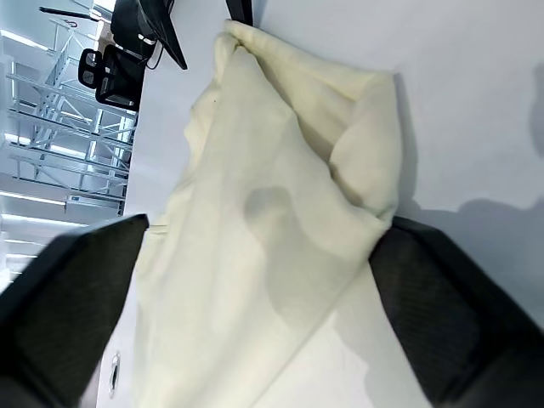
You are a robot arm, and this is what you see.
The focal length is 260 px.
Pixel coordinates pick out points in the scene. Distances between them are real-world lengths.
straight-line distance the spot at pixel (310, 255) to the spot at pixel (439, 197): 4.6 centimeters
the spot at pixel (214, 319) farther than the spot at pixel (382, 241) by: 5.2 centimeters
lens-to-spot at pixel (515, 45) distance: 7.5 centimeters
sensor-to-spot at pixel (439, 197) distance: 8.3 centimeters
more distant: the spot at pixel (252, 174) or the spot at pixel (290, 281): the spot at pixel (252, 174)
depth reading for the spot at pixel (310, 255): 9.1 centimeters
